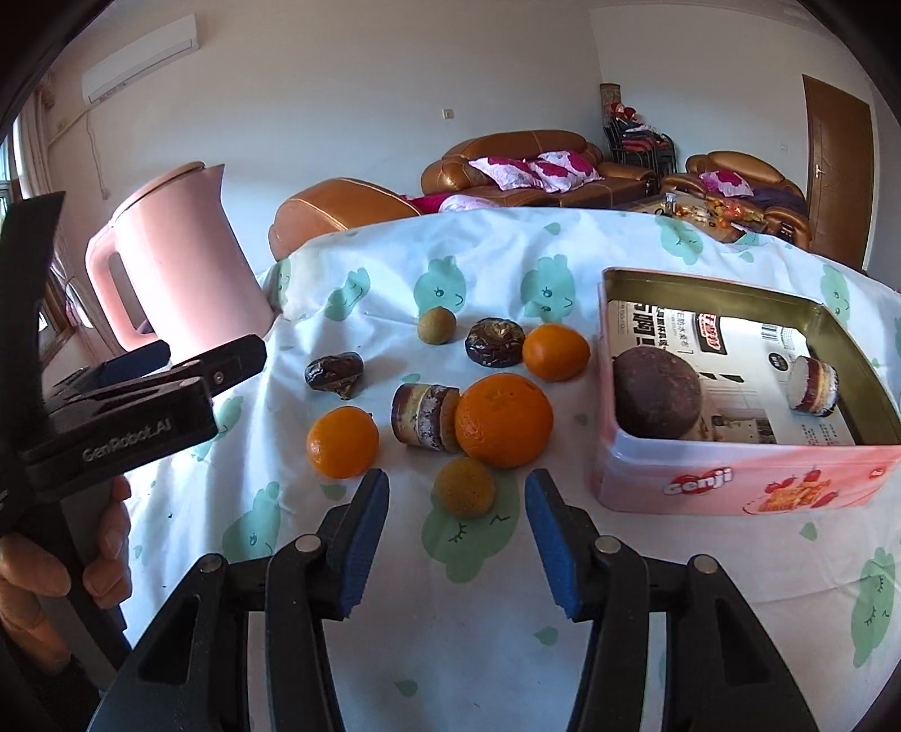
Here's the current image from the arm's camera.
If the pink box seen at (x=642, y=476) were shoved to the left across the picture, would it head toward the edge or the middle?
the middle
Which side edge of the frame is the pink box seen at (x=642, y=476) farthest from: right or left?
left
